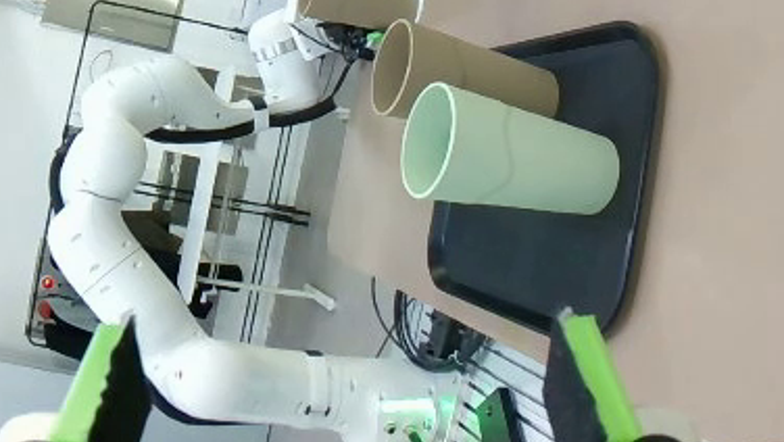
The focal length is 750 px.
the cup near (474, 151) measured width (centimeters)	7.0
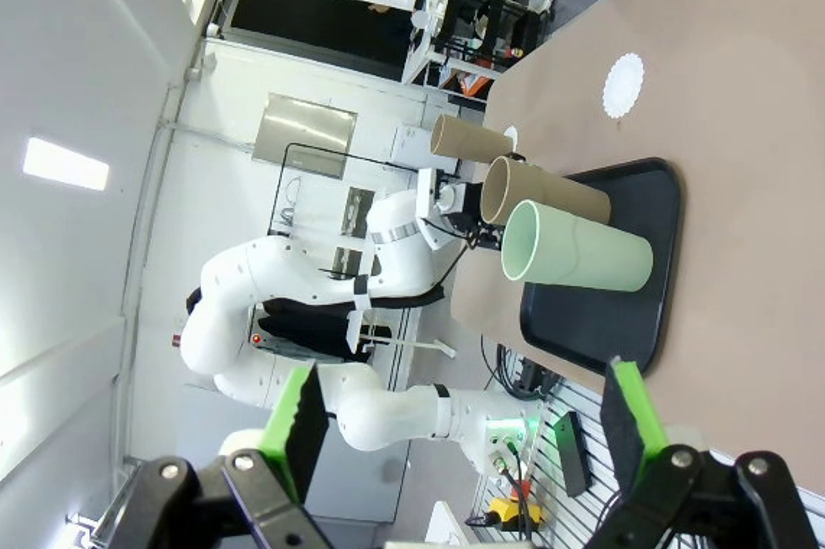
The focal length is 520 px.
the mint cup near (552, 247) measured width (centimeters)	7.0
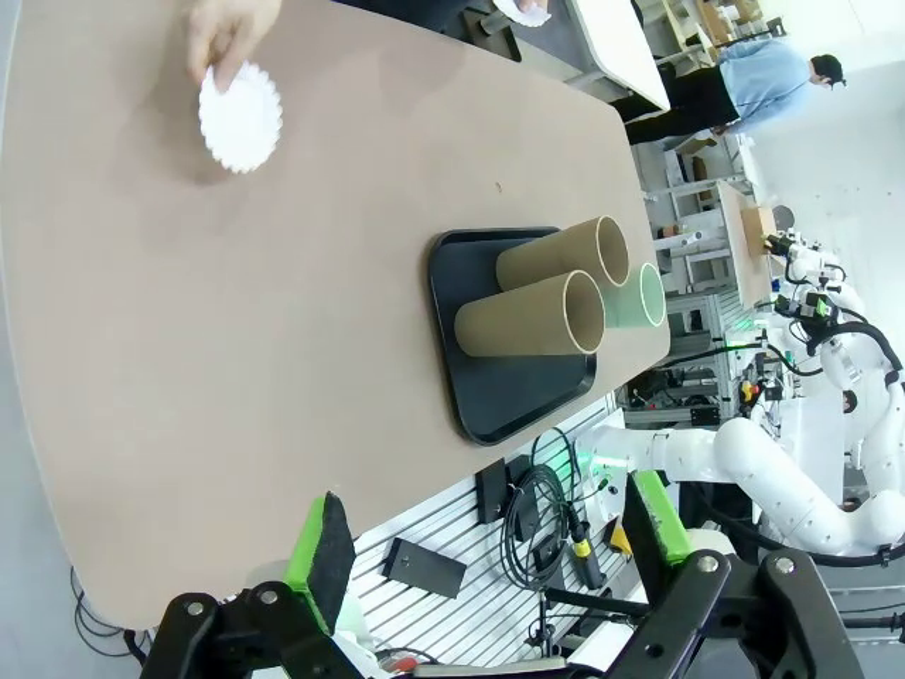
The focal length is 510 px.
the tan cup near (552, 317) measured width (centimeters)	7.4
